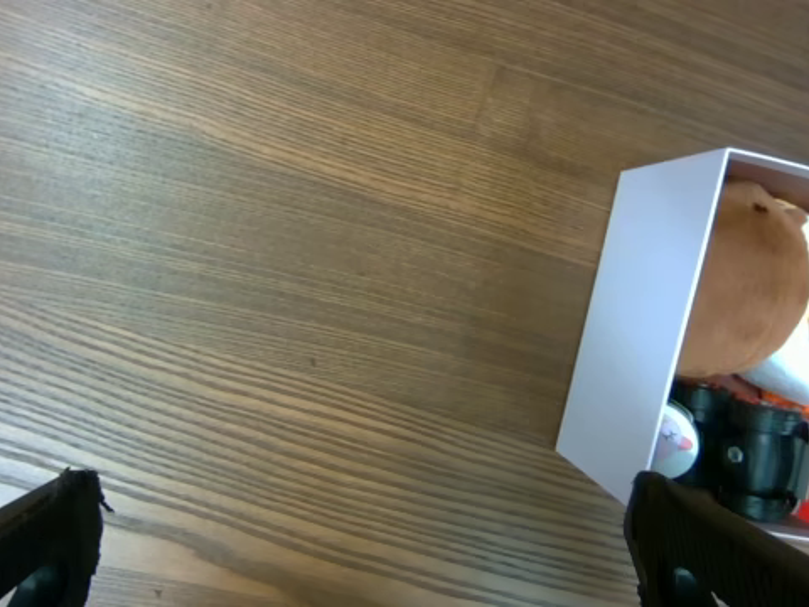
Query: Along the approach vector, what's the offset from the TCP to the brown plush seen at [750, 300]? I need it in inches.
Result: Still 7.2 in.
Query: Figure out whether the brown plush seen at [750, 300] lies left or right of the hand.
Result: Right, judging by the image.
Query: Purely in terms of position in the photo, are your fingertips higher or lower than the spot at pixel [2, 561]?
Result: In the photo, the fingertips appear higher than the spot at pixel [2, 561].
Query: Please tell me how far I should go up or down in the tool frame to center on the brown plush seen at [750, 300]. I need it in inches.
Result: Move 2.0 in down.
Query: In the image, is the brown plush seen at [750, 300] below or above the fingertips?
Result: The brown plush seen at [750, 300] appears above the fingertips in the image.
